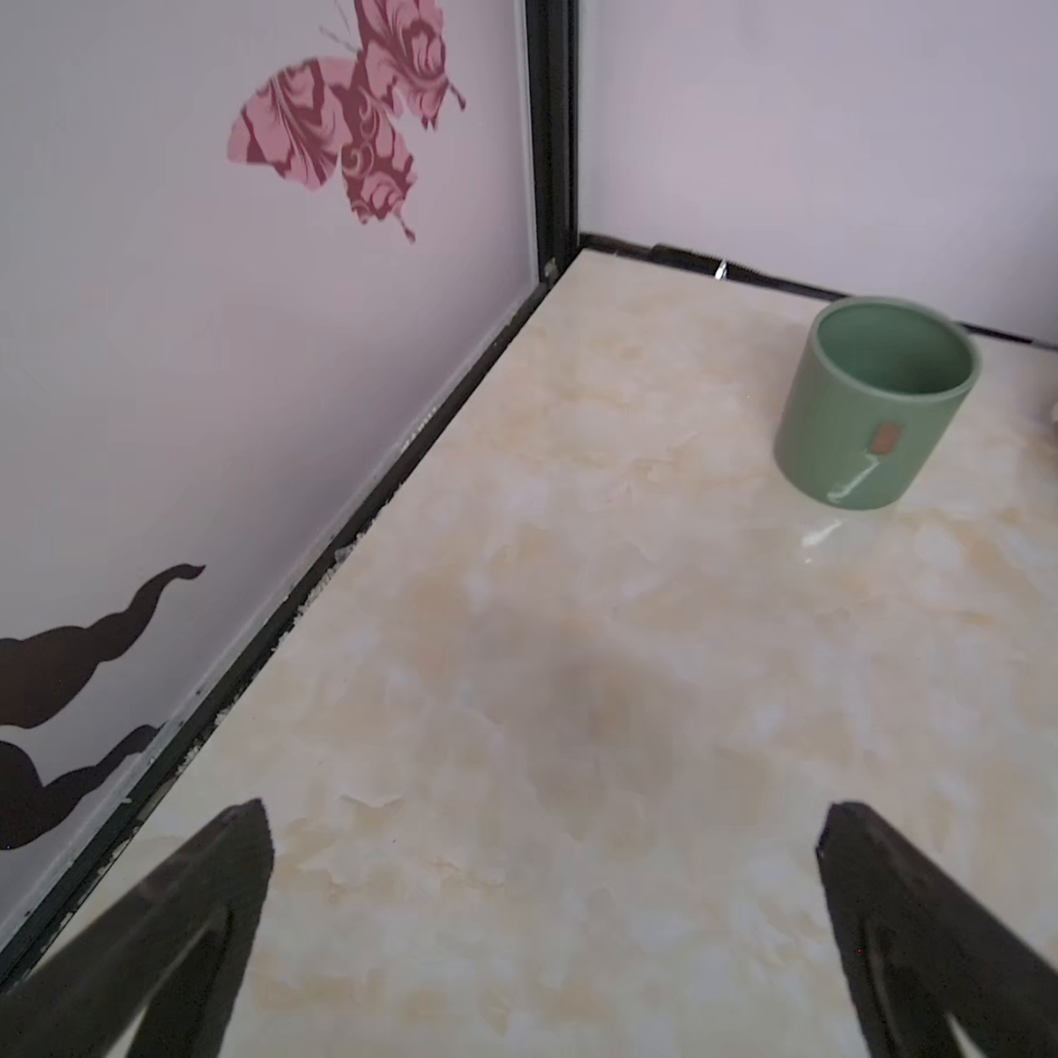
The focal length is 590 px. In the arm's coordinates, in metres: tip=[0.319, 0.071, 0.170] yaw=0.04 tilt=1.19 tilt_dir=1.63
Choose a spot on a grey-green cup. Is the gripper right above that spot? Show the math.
Grey-green cup: pixel (840, 465)
Going straight down, the gripper lands at: (559, 963)
Error right in the picture ~ 0.155 m
Error up in the picture ~ 0.197 m
Picture right, in the arm's axes = (cos(yaw), sin(yaw)) = (cos(0.04), sin(0.04)) = (0.999, 0.040)
Picture up, in the arm's axes = (-sin(yaw), cos(yaw)) = (-0.040, 0.999)
Move = error right * picture right + error up * picture up = 0.155 * (0.999, 0.040) + 0.197 * (-0.040, 0.999) = (0.147, 0.203) m
Goal = tip + move = (0.319, 0.071) + (0.147, 0.203) = (0.466, 0.274) m
Distance to move = sqrt(0.147**2 + 0.203**2) = 0.251 m
Lined up (within 0.02 m)? 0.251 >= 0.02, so no
